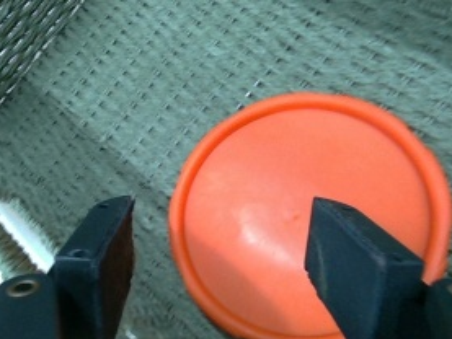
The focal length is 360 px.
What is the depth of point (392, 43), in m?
0.224
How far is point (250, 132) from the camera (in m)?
0.218
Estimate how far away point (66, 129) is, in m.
0.296
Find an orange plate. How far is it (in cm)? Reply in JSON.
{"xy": [307, 145], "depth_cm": 20.6}
